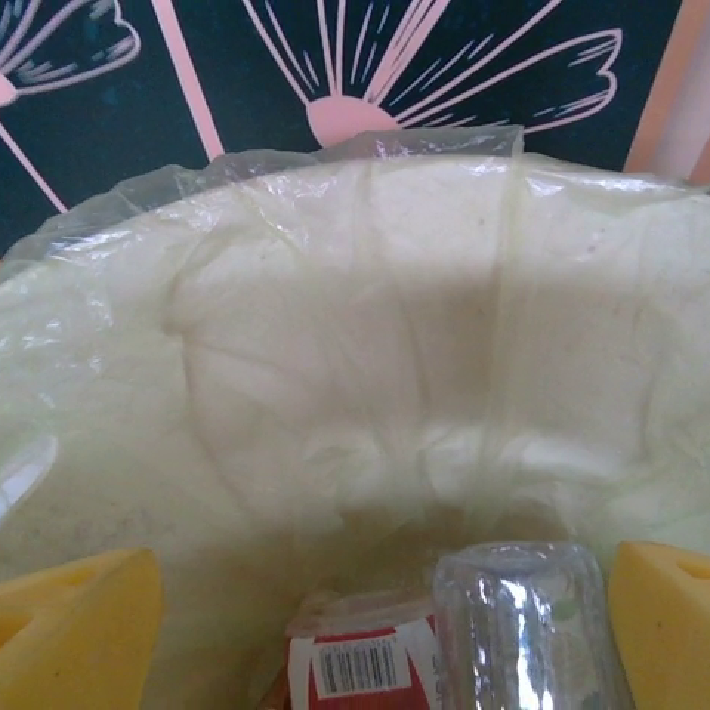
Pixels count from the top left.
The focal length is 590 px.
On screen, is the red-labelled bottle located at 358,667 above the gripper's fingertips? no
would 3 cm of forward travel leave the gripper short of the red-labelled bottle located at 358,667 yes
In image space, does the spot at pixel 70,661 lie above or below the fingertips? below
